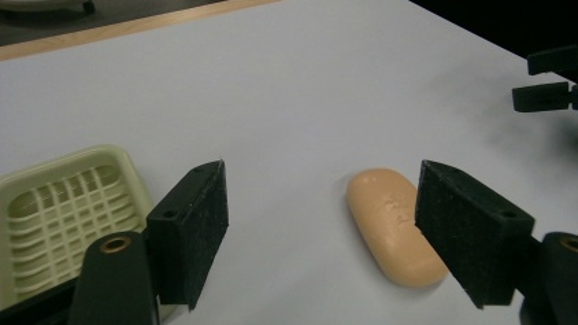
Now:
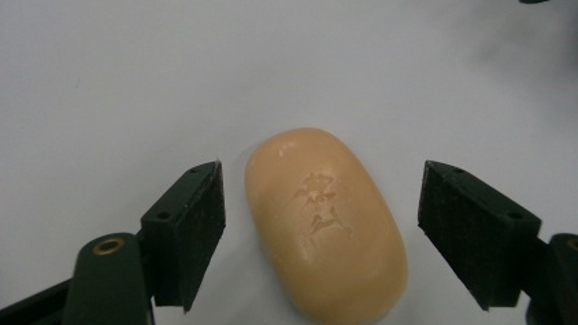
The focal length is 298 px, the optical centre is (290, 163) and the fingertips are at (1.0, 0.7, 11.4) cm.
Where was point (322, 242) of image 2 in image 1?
[404, 230]
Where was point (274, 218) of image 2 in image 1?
[372, 215]
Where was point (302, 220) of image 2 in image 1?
[390, 217]
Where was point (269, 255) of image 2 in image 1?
[366, 238]
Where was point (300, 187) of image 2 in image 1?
[387, 199]
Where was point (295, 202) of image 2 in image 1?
[385, 207]
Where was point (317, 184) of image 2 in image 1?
[397, 198]
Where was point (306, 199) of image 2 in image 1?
[392, 206]
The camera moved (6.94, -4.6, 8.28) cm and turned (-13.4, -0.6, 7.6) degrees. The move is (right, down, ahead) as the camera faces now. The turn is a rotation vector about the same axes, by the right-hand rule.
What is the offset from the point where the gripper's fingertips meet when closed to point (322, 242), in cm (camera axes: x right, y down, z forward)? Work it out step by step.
Same point in image 1: (404, 230)
Lens distortion: small
With the camera's turn undone = (404, 230) rotated by (13.4, 0.6, -7.6) degrees = (409, 144)
Shift in y = 144 - 242 = -98 px
Pixels from centre = 144 - 163 = -19 px
Depth = (focal length * move down - pixels from centre * move ahead) / shift = (298 * (-4.6) - (-19) * 8.28) / (-98) = (-1370.8 - (-157.32)) / (-98) = -1213.48 / (-98) = 12.4 cm
Right of the camera = (x - centre x) * depth / focal length = (322 - 290) * 12.4 / 298 = 1.3 cm
Down from the camera = (y - centre y) * depth / focal length = (242 - 163) * 12.4 / 298 = 3.3 cm
From the fingertips = (right, down, depth) - fingertips = (1.3, 3.3, 12.4) - (1.0, 0.7, 11.4) = (0.3, 2.6, 1.0) cm
Between the fingers? no
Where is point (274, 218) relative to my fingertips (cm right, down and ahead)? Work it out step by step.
Same point in image 1: (372, 215)
Lens distortion: small
With the camera's turn undone = (372, 215) rotated by (13.4, 0.6, -7.6) degrees = (376, 134)
Shift in x = 376 - 274 = 102 px
Pixels from centre = 376 - 290 = 86 px
Depth = (focal length * move right - pixels from centre * move ahead) / shift = (298 * 6.94 - 86 * 8.28) / 102 = (2068.12 - 712.08) / 102 = 1356.04 / 102 = 13.3 cm
Right of the camera = (x - centre x) * depth / focal length = (274 - 290) * 13.3 / 298 = -0.7 cm
Down from the camera = (y - centre y) * depth / focal length = (218 - 163) * 13.3 / 298 = 2.5 cm
From the fingertips = (right, down, depth) - fingertips = (-0.7, 2.5, 13.3) - (1.0, 0.7, 11.4) = (-1.7, 1.8, 1.9) cm
Between the fingers? no
